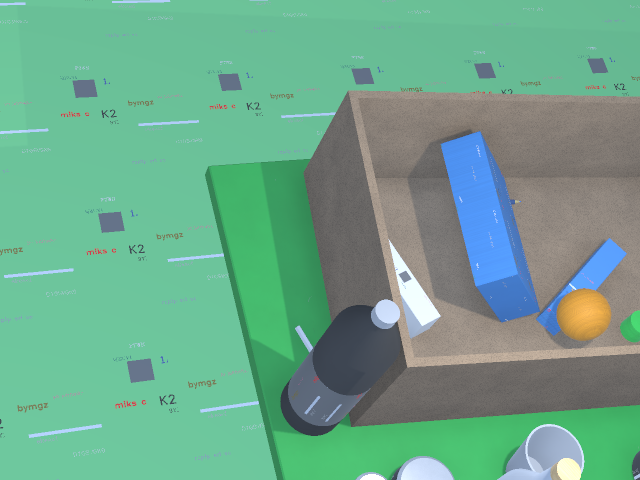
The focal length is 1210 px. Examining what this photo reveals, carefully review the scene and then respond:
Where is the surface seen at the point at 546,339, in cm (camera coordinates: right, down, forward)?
(33.7, 14.8, 180.4)

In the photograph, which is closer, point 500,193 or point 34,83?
point 500,193

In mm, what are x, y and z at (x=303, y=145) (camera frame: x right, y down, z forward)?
(-39, -222, 2846)

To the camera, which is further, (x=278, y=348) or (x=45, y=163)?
(x=45, y=163)

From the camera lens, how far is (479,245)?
1667 millimetres

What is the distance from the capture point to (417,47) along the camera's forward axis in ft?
10.136

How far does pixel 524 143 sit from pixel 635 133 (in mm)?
180

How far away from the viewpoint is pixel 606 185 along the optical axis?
1.977 m

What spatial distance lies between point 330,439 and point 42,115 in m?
1.336

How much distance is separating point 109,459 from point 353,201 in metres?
0.994

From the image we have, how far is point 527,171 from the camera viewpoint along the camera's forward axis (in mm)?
1917

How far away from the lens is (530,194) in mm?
1923

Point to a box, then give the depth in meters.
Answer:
(489, 228), 1.671 meters

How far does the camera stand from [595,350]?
1555 mm

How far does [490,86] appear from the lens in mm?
3100

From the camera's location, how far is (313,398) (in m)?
1.534

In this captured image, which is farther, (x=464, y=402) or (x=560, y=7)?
(x=560, y=7)

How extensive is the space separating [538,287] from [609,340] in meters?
0.133
